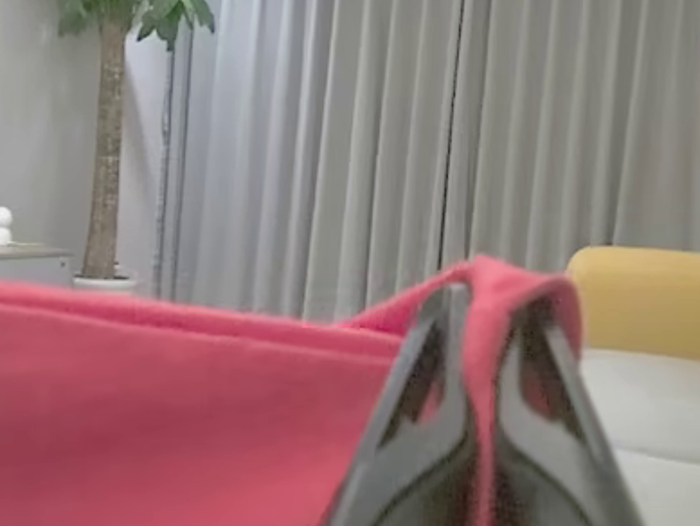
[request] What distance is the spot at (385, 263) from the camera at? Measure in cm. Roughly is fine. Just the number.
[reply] 396
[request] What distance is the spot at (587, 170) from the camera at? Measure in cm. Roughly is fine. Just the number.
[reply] 362
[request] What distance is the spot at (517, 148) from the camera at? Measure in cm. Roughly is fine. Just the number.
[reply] 372
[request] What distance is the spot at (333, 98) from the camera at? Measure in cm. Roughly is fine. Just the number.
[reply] 402
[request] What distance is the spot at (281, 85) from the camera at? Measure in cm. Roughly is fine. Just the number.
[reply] 411
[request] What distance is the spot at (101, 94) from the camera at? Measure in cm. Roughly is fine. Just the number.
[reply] 362
